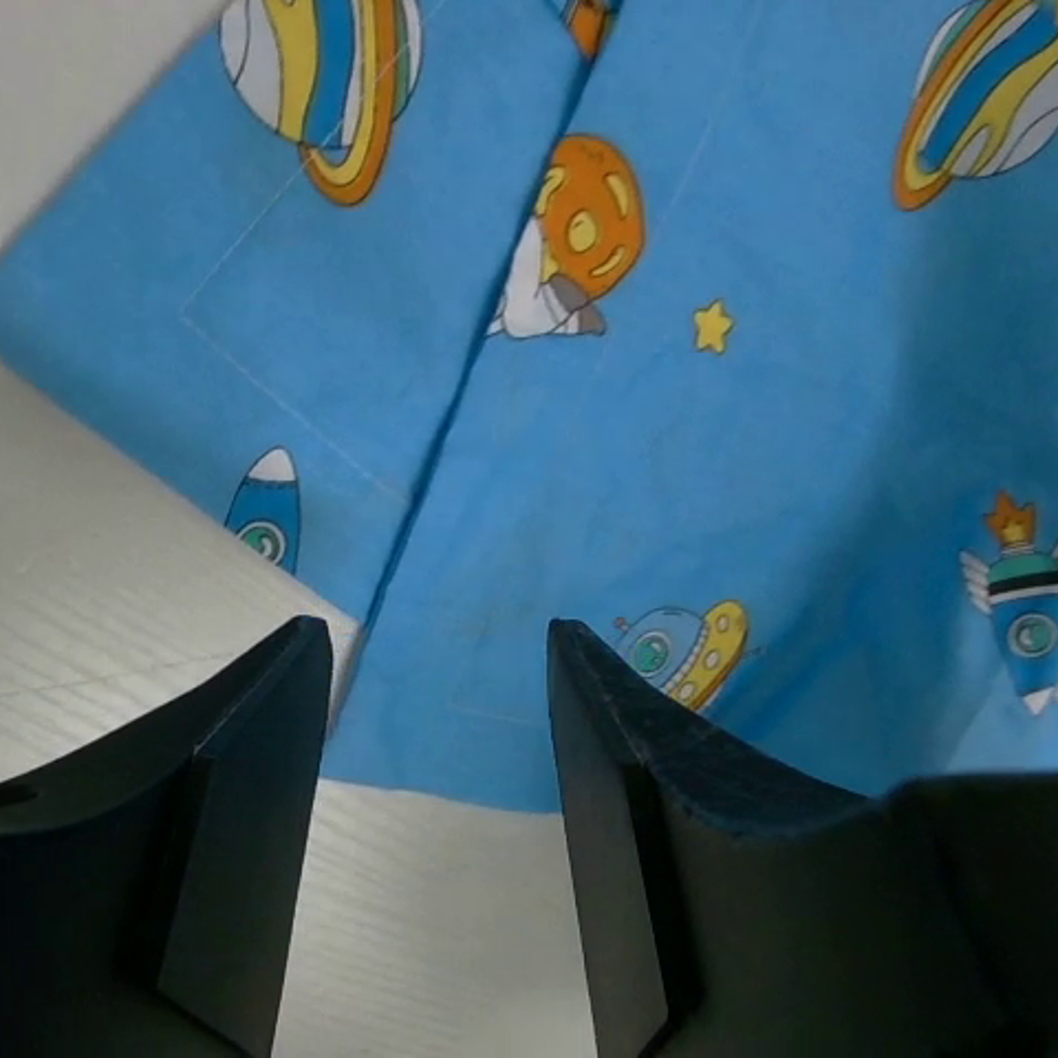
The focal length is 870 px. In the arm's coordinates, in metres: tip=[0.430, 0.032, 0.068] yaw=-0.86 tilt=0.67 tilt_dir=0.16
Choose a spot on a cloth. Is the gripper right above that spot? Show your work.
Cloth: pixel (752, 364)
Going straight down, the gripper lands at: (354, 547)
Offset right in the picture ~ 0.104 m
Offset up in the picture ~ 0.035 m
Picture right, in the arm's axes = (cos(yaw), sin(yaw)) = (cos(-0.86), sin(-0.86)) = (0.652, -0.758)
Picture up, in the arm's axes = (-sin(yaw), cos(yaw)) = (0.758, 0.652)
Move = offset right * picture right + offset up * picture up = 0.104 * (0.652, -0.758) + 0.035 * (0.758, 0.652) = (0.094, -0.056) m
Goal = tip + move = (0.430, 0.032) + (0.094, -0.056) = (0.524, -0.024) m
Length of the move = sqrt(0.094**2 + (-0.056)**2) = 0.109 m
Lined up (within 0.02 m)? 0.109 >= 0.02, so no
